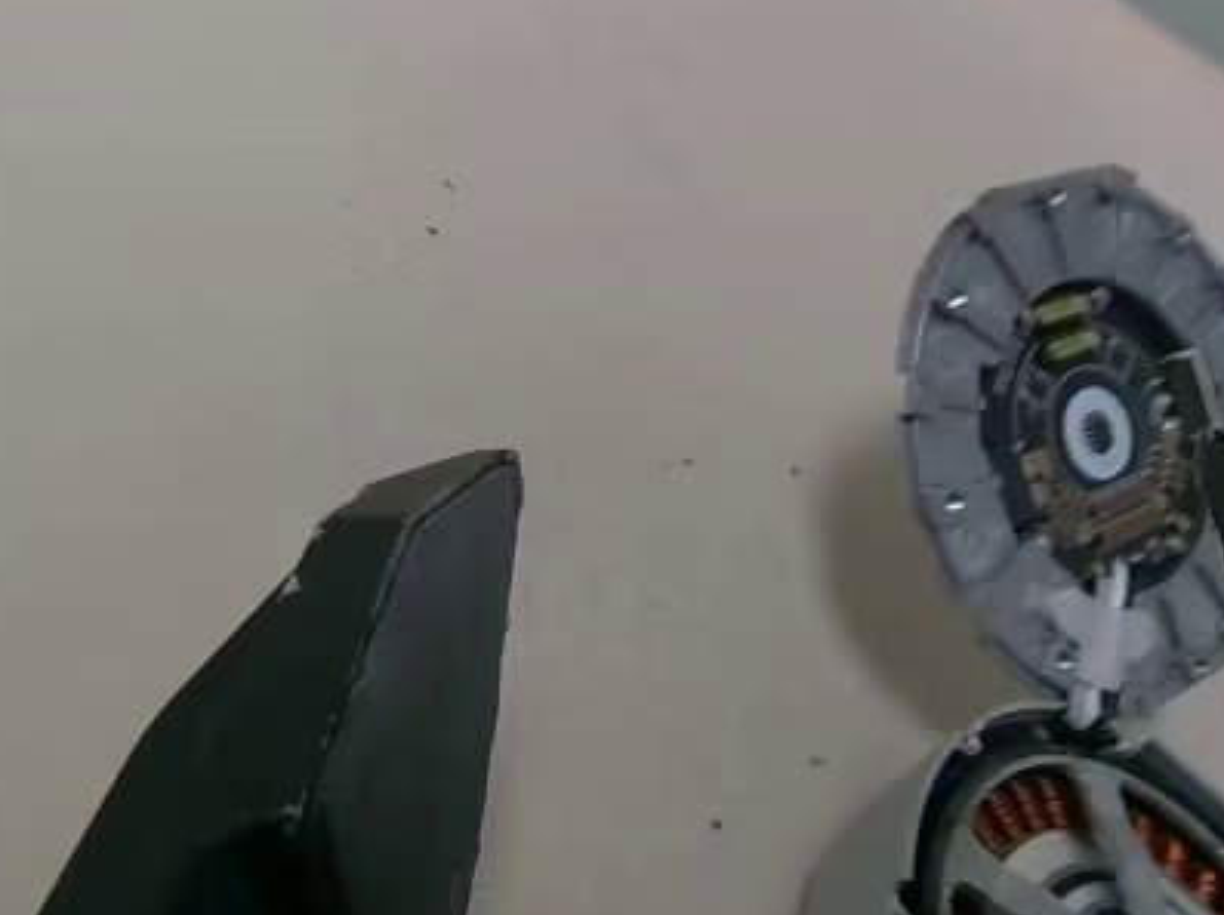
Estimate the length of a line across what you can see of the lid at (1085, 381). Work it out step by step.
Physical size: about 8.8 cm
Endpoints: (1042, 182), (1156, 706)
Size in pixels = sqrt((1156 - 1042)^2 + (706 - 182)^2) = 536 px
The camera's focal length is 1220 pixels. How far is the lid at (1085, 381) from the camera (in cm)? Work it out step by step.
Depth = focal length * physical size / size in pixels = 1220 * 8.8 / 536 = 20.0 cm
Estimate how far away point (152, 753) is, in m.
0.063
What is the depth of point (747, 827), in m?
0.174
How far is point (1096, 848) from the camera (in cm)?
16.9
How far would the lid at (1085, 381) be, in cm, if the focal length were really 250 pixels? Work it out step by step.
Depth = focal length * physical size / size in pixels = 250 * 8.8 / 536 = 4.1 cm
